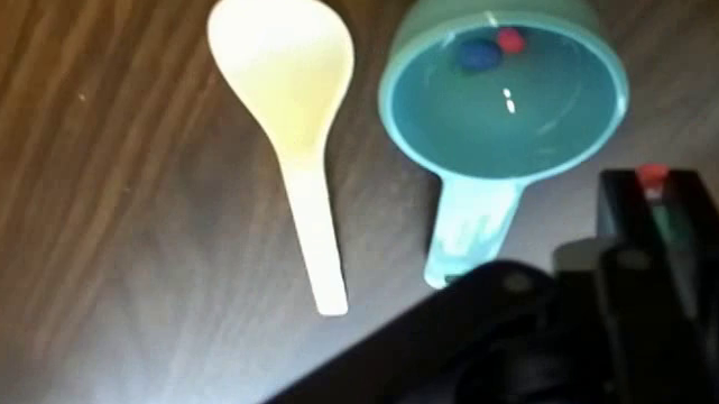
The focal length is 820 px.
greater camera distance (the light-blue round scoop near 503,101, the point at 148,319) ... The point at 148,319.
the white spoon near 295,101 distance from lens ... 9.4 in.
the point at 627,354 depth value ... 3.7 in.
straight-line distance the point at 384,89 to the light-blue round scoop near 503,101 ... 1.5 in.
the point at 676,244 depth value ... 5.6 in.
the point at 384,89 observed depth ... 7.8 in.
